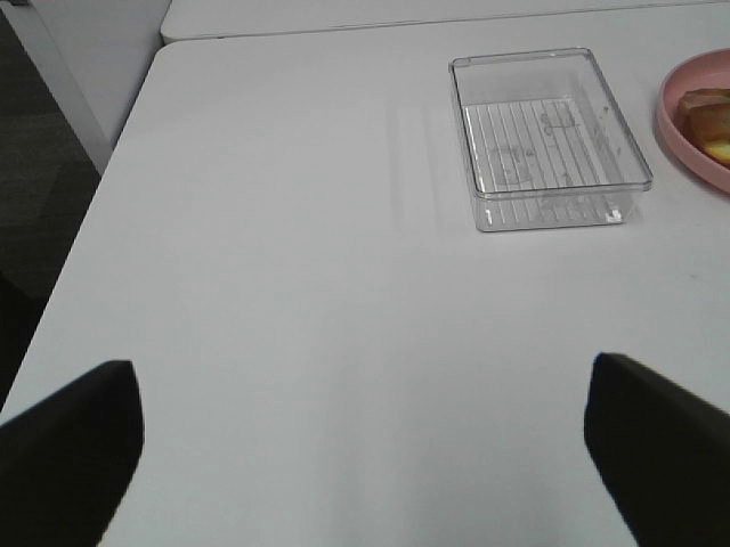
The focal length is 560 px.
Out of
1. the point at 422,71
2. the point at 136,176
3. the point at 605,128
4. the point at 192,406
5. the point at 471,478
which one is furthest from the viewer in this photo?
the point at 422,71

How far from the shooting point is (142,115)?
60.5cm

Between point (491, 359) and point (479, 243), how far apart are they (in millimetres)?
106

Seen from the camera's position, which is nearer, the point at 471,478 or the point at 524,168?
the point at 471,478

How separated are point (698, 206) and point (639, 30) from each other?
0.275 metres

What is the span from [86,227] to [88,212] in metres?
0.019

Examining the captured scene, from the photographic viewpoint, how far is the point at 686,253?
1.441ft

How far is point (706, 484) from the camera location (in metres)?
0.084

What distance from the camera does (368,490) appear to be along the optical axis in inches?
13.42

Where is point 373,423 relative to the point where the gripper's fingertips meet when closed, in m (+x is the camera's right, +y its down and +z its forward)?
(0.007, 0.082, 0.247)

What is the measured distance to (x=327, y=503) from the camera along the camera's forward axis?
338 millimetres

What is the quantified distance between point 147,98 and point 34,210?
119.2 centimetres

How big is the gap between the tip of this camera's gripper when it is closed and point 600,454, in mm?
50

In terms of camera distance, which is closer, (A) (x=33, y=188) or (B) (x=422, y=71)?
(B) (x=422, y=71)

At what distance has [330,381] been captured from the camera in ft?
1.277

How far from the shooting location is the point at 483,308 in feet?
1.374

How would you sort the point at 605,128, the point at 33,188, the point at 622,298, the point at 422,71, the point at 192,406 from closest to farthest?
the point at 192,406, the point at 622,298, the point at 605,128, the point at 422,71, the point at 33,188

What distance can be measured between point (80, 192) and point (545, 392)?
62.54 inches

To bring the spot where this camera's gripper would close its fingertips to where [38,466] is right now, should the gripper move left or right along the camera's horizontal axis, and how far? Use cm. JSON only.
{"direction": "left", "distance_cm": 4.8}

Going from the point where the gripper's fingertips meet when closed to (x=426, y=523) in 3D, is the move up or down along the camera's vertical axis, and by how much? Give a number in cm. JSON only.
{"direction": "down", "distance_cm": 12.7}

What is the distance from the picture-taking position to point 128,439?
0.372ft

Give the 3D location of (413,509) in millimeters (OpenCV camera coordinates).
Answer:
(30, 153, 332)

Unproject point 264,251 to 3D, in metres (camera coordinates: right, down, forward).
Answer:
(-0.082, 0.002, 0.470)

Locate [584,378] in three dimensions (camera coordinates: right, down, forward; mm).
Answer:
(148, 87, 377)

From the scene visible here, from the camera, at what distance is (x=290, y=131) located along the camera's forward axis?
0.571 metres

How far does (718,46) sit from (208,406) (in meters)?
0.629

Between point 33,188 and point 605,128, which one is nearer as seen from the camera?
point 605,128
